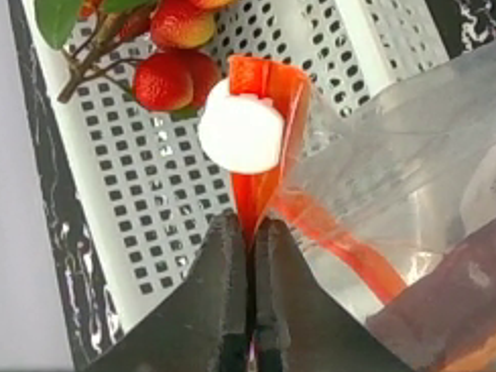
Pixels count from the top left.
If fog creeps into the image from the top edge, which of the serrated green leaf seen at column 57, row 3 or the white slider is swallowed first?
The serrated green leaf

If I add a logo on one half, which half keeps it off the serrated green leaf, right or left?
Right

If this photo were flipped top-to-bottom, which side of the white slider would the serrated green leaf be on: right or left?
Left

